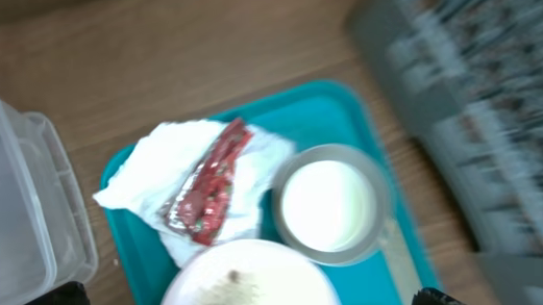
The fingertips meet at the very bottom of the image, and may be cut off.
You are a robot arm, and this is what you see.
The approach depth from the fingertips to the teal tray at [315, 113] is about 32.1 cm.
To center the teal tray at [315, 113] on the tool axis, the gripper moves 7.2 cm right and 3.2 cm down.
